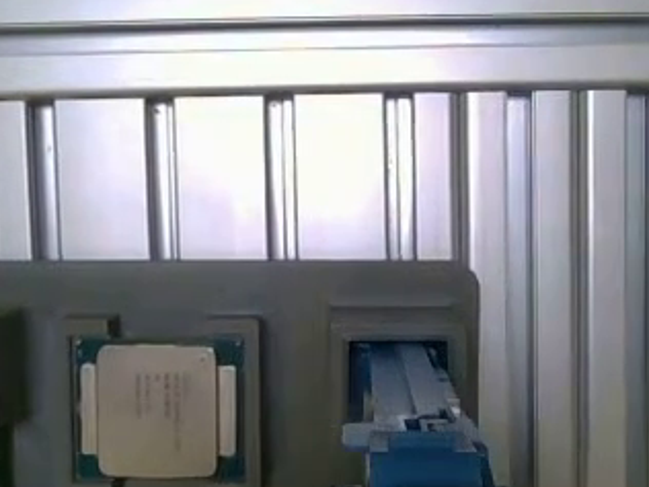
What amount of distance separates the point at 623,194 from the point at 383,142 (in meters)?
0.082

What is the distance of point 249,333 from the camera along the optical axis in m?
0.254

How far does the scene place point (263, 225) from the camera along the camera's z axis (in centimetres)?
26.9

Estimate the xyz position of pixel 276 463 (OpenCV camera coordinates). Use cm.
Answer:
(-1.6, 7.2, 26.5)

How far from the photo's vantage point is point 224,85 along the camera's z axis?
26.8 centimetres

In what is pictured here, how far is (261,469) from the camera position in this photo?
265mm

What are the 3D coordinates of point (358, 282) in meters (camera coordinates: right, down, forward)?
(0.011, 0.013, 0.262)

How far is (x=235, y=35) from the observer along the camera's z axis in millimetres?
269

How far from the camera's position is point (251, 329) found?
0.255 m

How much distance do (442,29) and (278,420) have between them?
0.457ft

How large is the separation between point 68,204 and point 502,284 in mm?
146

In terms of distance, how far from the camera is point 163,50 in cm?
27.0

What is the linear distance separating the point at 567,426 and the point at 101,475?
0.153m

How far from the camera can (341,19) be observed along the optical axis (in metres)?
0.268

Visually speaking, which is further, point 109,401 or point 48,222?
point 48,222

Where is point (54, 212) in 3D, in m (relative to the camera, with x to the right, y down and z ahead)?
(-0.090, -0.010, 0.273)

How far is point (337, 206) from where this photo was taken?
26.9 centimetres

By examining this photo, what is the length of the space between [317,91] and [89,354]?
0.367ft

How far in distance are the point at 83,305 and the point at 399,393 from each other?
13.2 cm
